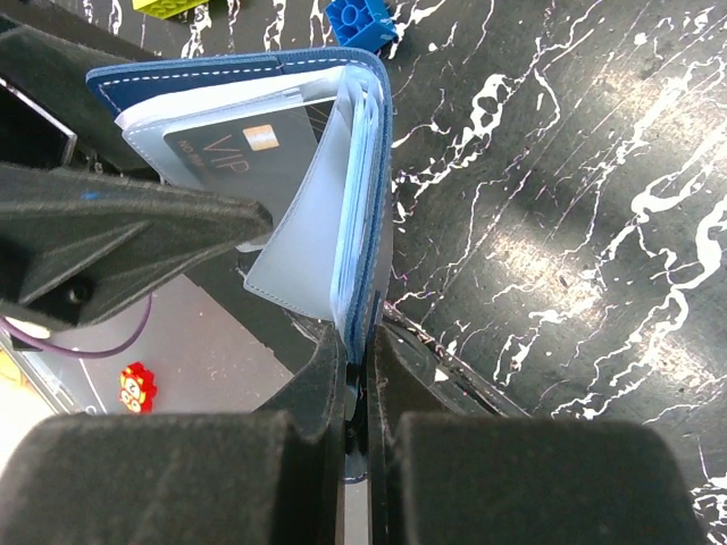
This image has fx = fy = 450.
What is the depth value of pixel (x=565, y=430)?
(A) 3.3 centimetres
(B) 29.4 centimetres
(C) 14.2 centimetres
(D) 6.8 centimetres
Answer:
A
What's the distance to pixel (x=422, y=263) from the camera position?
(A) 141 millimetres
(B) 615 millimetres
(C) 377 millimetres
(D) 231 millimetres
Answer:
C
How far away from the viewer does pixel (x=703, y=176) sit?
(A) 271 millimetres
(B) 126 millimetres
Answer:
A
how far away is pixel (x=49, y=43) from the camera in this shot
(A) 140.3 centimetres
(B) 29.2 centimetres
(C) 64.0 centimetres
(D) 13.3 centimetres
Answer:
D
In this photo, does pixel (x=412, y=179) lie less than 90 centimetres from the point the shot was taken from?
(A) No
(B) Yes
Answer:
B
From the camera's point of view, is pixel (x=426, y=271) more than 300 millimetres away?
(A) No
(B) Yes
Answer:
B
